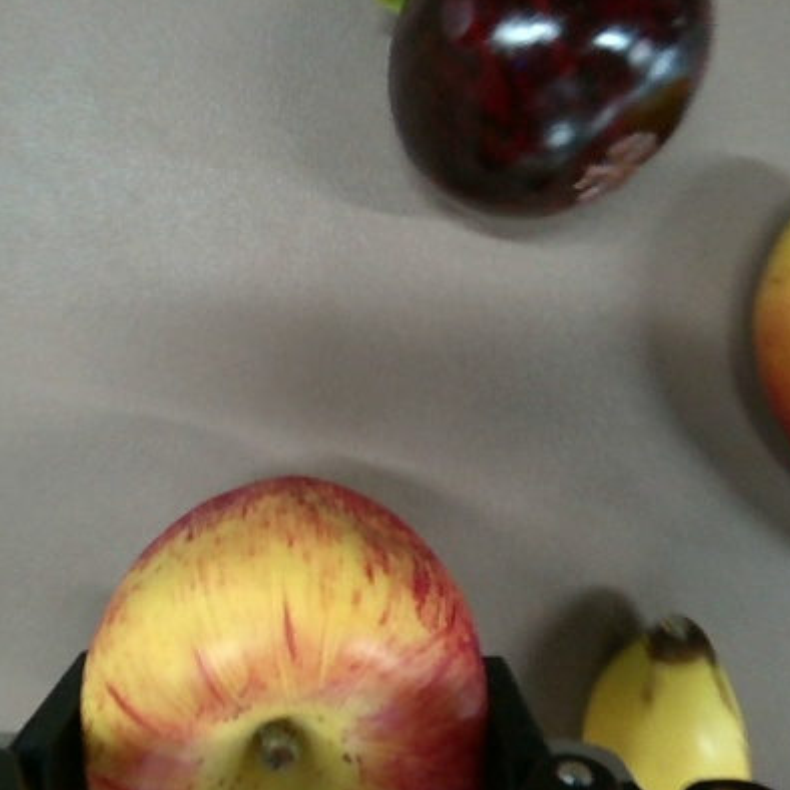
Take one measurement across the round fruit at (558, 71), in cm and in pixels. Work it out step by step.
True size ≈ 5.9 cm
Edges: (389, 71), (702, 71)
Size in the image = 702 - 389 = 313 px
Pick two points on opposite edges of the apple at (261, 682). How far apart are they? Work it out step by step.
True size ≈ 6.8 cm
Edges: (83, 682), (484, 682)
Size in the image = 484 - 83 = 401 px
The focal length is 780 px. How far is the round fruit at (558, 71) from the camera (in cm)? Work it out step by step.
Depth = focal length * true size / size in the image = 780 * 5.9 / 313 = 14.7 cm
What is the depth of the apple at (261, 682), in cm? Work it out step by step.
Depth = focal length * true size / size in the image = 780 * 6.8 / 401 = 13.2 cm
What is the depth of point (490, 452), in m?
0.199
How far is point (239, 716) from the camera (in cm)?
12.4
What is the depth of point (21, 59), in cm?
18.2
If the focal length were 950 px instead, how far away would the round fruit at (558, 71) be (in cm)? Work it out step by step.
Depth = focal length * true size / size in the image = 950 * 5.9 / 313 = 17.9 cm
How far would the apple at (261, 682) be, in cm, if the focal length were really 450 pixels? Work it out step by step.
Depth = focal length * true size / size in the image = 450 * 6.8 / 401 = 7.6 cm
